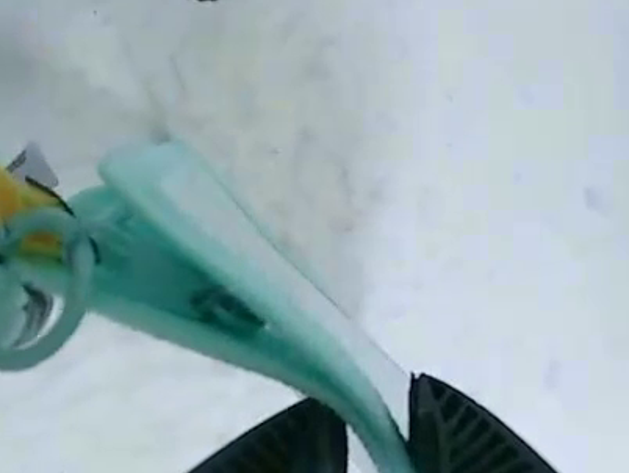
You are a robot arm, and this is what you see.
Question: How much distance separates the camera from the mint green pouch at 224,295?
1) 13.1cm
2) 6.9cm
3) 25.0cm
4) 3.6cm
Answer: 1

Question: What depth would a depth sensor at the camera report for pixel 590,282?
1) 39.7cm
2) 23.1cm
Answer: 1

Question: Which one is closer up, pixel 122,118 or pixel 528,310?
1) pixel 528,310
2) pixel 122,118
Answer: 2

Question: Tell me the distance between the camera and pixel 456,241.
1) 8.1cm
2) 73.4cm
3) 35.2cm
4) 16.9cm
Answer: 3

Question: Guess how far pixel 620,202 is from the lens.
1) 76.3cm
2) 144.3cm
3) 273.1cm
4) 40.3cm
Answer: 4

